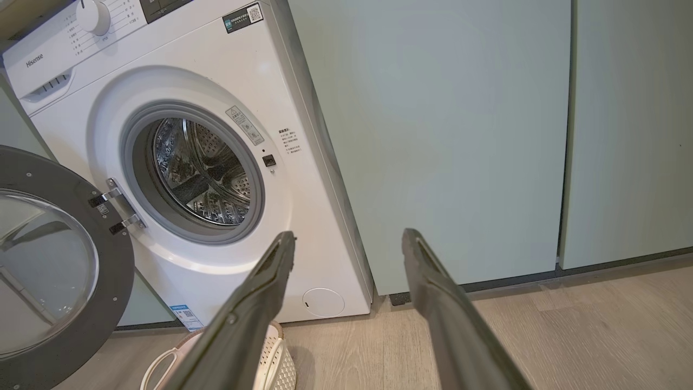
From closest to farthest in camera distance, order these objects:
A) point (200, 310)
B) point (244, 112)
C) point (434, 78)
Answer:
point (434, 78), point (244, 112), point (200, 310)

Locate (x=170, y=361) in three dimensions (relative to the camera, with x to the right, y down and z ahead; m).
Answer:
(-0.400, 0.381, 0.590)

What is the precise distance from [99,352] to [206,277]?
2.095ft

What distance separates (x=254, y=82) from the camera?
0.454 meters

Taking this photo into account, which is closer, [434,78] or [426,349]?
[434,78]

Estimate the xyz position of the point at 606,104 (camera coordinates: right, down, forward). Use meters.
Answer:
(0.444, -0.153, 0.433)

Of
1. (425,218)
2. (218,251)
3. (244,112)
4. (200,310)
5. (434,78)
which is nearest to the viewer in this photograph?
(434,78)

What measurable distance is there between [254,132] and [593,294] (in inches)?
33.14

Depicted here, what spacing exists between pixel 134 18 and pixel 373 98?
431mm

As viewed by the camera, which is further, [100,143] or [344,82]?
[100,143]

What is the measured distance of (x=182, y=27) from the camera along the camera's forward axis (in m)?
0.431

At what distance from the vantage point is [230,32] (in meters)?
0.424

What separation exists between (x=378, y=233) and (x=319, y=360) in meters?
0.353

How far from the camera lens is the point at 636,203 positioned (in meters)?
0.505

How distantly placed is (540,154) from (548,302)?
38.0 centimetres

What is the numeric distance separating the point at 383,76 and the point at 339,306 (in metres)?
0.558

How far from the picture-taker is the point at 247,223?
624mm

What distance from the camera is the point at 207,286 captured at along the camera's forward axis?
0.710 meters

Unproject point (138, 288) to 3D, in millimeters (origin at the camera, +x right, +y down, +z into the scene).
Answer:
(-604, 274, 759)

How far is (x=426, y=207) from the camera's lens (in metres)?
0.543

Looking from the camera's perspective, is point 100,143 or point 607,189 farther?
point 100,143

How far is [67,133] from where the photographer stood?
0.544 metres

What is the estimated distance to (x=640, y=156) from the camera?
464 mm
